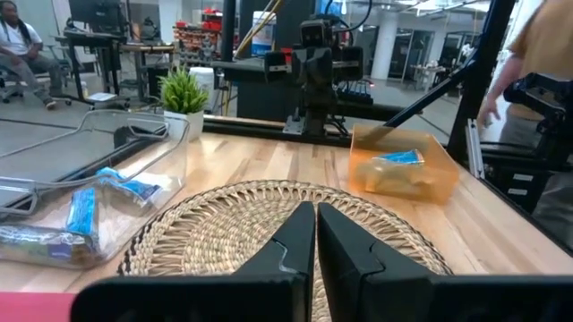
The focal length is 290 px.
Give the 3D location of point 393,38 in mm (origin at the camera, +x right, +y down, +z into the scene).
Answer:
(1416, -1701, 3906)

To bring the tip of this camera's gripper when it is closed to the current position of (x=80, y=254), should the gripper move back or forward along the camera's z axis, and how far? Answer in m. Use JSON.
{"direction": "forward", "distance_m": 0.189}

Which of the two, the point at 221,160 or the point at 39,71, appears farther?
the point at 39,71

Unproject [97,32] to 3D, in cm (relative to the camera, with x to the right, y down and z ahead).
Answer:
(-242.9, -165.7, 363.2)

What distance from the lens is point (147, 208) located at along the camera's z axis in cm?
39.9

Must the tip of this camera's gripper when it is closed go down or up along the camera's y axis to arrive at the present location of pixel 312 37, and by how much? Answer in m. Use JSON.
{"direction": "up", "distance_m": 0.241}

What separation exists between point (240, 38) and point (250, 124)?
0.711 meters

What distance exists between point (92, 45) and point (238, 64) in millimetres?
3520

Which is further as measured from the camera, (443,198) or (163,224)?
(443,198)

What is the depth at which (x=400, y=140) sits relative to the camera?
0.722 meters

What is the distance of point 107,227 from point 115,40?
4209 mm

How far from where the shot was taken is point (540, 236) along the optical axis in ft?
1.466

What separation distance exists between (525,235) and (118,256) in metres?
0.575

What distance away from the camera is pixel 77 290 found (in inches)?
11.03

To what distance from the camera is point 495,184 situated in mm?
755

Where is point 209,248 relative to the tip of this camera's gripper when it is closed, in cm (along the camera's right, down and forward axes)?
(-10.7, 8.3, 24.0)

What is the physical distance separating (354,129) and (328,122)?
0.300 feet

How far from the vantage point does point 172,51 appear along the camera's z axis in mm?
3715

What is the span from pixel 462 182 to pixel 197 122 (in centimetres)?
62.0

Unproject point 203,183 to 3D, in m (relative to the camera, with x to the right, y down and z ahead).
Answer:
(-0.151, 0.036, 0.515)

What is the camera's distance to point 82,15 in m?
3.533

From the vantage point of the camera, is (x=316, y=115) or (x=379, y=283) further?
(x=316, y=115)

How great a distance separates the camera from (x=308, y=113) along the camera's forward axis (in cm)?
76.3

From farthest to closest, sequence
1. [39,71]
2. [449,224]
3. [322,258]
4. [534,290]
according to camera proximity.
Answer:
[39,71] → [449,224] → [322,258] → [534,290]

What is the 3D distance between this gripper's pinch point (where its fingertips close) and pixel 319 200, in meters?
0.381

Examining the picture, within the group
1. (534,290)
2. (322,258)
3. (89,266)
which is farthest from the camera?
(89,266)

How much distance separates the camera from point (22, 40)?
351.2cm
